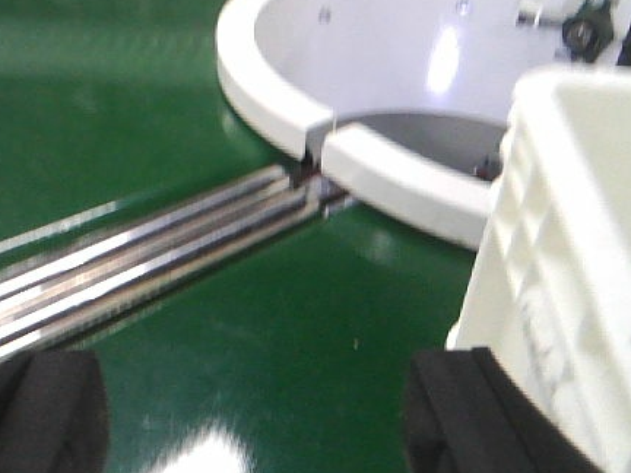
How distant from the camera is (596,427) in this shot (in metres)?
0.186

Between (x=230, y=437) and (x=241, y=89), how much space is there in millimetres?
349

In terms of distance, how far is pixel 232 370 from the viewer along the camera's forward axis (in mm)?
440

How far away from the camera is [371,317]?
48.6 cm

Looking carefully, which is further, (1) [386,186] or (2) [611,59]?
(2) [611,59]

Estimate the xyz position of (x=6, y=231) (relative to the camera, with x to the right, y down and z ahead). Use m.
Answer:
(-0.231, -0.004, 0.526)

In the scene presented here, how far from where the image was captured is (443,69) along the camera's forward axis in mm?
1045

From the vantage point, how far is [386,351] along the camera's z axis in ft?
1.523

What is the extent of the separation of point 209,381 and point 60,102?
1.219ft

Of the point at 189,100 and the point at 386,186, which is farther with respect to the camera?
the point at 189,100

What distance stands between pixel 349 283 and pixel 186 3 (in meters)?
0.529

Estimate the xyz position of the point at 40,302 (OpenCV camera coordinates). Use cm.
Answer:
(-18.5, 4.5, 47.5)

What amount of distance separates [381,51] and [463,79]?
0.132m

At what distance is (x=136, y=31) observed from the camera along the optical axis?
810 millimetres

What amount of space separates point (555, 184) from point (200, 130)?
1.551 ft

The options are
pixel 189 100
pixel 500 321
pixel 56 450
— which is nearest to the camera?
pixel 56 450

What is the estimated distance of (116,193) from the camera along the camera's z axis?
0.572 metres

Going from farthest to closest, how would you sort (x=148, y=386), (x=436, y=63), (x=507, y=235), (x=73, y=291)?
1. (x=436, y=63)
2. (x=73, y=291)
3. (x=148, y=386)
4. (x=507, y=235)

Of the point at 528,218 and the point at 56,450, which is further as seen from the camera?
the point at 528,218

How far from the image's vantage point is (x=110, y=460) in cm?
38.4

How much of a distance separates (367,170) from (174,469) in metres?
0.270

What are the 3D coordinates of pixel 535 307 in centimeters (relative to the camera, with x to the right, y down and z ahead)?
(6.9, 2.2, 23.7)

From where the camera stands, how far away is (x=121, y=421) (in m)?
0.403
